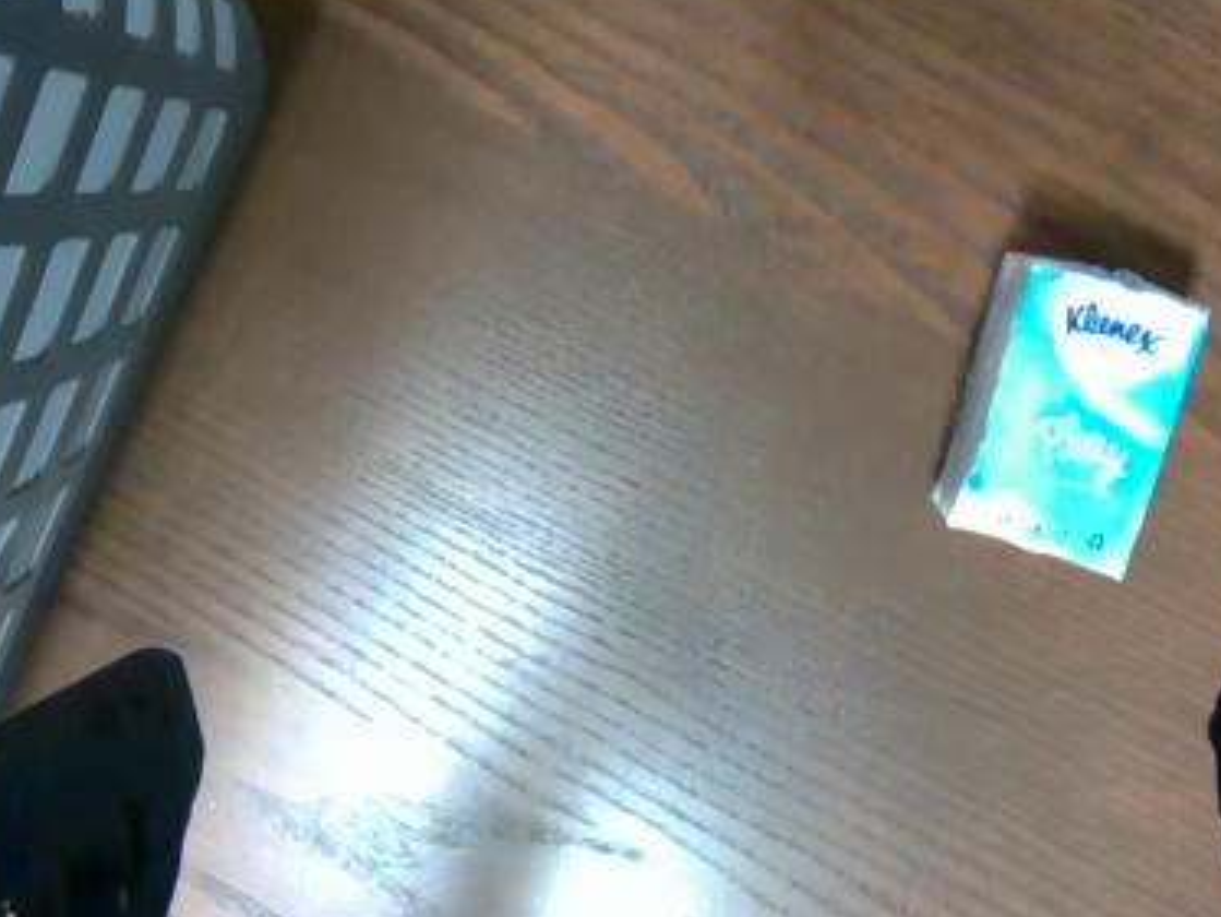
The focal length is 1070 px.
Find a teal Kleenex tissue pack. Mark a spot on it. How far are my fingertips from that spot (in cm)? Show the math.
Where the fingertips would meet: at (687, 713), depth ≈ 9.5 cm
Teal Kleenex tissue pack: at (1091, 338), depth ≈ 27.2 cm
Forward = object depth - fingertip depth = 27.2 - 9.5 = 17.7 cm
Right of the fingertips ≈ 10.2 cm
Down from the fingertips ≈ -3.3 cm
Distance = √(forward² + right² + down²) = √(17.7² + 10.2² + (-3.3)²) = 20.7 cm
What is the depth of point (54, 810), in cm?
7.9
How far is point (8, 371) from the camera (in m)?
0.21
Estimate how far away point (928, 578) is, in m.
0.31
